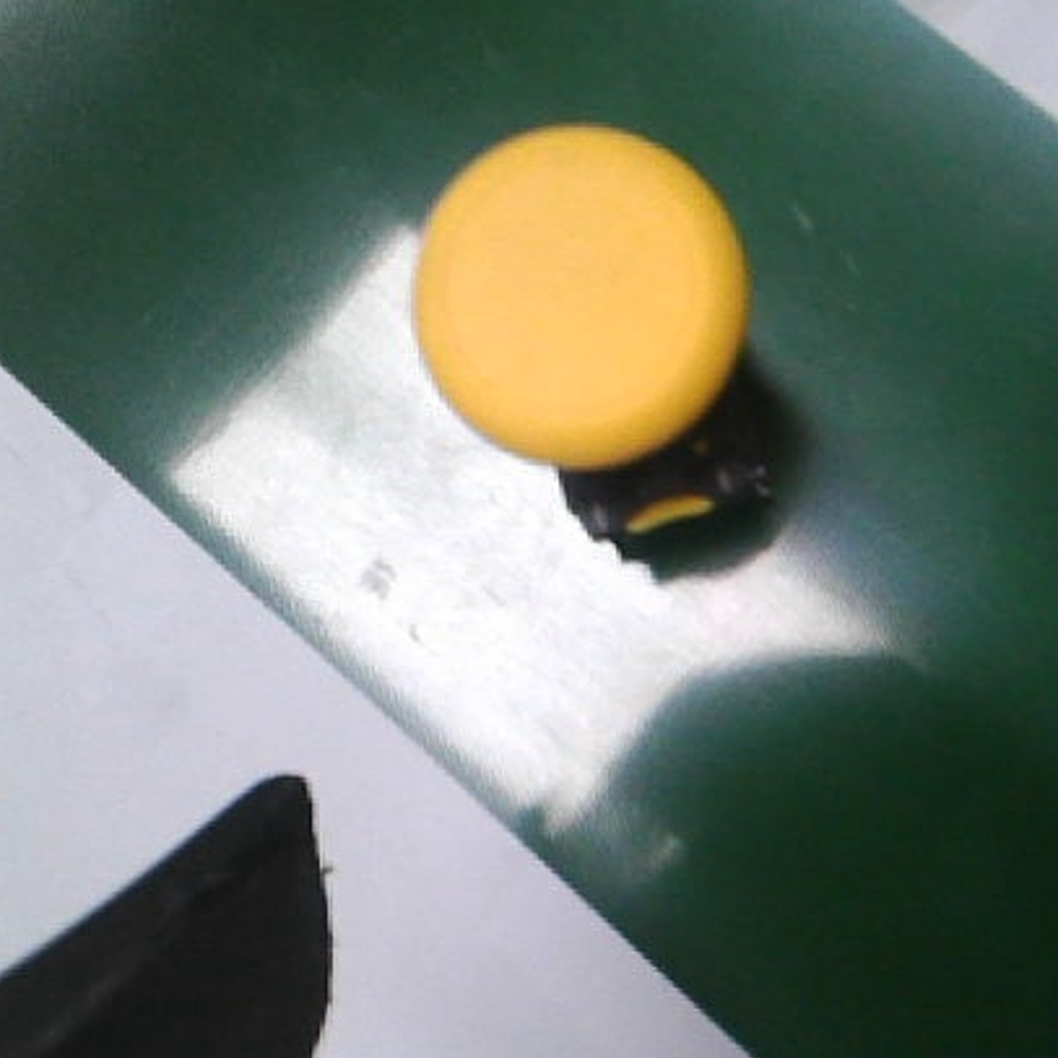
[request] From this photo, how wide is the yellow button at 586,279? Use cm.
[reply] Probably around 3.9 centimetres.
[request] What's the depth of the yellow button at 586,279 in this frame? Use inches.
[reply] Maybe 5.7 inches.
